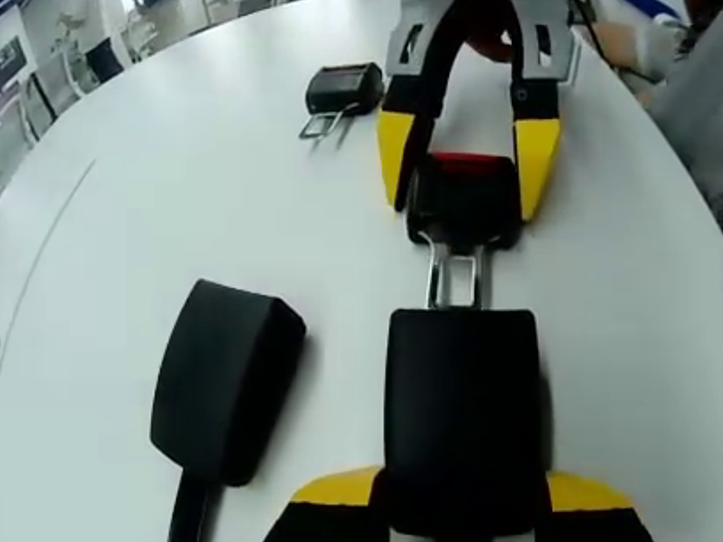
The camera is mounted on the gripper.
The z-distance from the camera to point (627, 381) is 4.5 in.
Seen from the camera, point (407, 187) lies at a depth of 7.3 in.
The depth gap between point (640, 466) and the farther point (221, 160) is 6.4 in.
